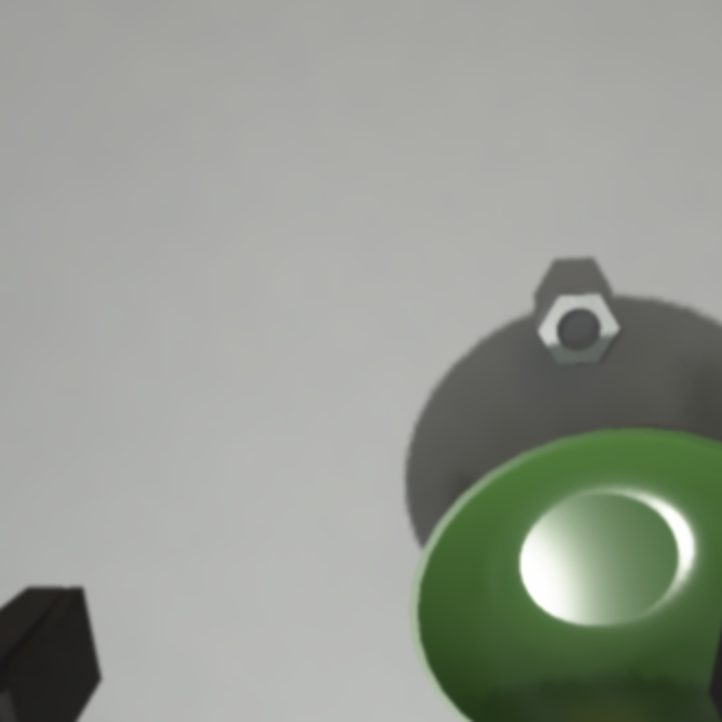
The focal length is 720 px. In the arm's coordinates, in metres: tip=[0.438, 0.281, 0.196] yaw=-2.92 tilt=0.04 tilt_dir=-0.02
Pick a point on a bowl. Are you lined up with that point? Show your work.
Bowl: pixel (608, 595)
Where the gripper would land: (441, 319)
Error right in the image ≈ 0.078 m
Error up in the image ≈ -0.123 m
Image right, in the arm's axes = (cos(yaw), sin(yaw)) = (cos(-2.92), sin(-2.92)) = (-0.976, -0.220)
Image up, in the arm's axes = (-sin(yaw), cos(yaw)) = (0.220, -0.976)
Move = error right * image right + error up * image up = 0.078 * (-0.976, -0.220) + (-0.123) * (0.220, -0.976) = (-0.103, 0.103) m
Goal = tip + move = (0.438, 0.281) + (-0.103, 0.103) = (0.335, 0.384) m
Length of the move = sqrt((-0.103)^2 + 0.103^2) = 0.146 m
Lined up (within 0.02 m)? 0.146 >= 0.02, so no
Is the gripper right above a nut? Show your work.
Nut: pixel (590, 341)
Where the gripper would land: (441, 319)
Error right in the image ≈ 0.057 m
Error up in the image ≈ -0.006 m
Image right, in the arm's axes = (cos(yaw), sin(yaw)) = (cos(-2.92), sin(-2.92)) = (-0.976, -0.220)
Image up, in the arm's axes = (-sin(yaw), cos(yaw)) = (0.220, -0.976)
Move = error right * image right + error up * image up = 0.057 * (-0.976, -0.220) + (-0.006) * (0.220, -0.976) = (-0.057, -0.007) m
Goal = tip + move = (0.438, 0.281) + (-0.057, -0.007) = (0.381, 0.274) m
Length of the move = sqrt((-0.057)^2 + (-0.007)^2) = 0.057 m
Lined up (within 0.02 m)? 0.057 >= 0.02, so no
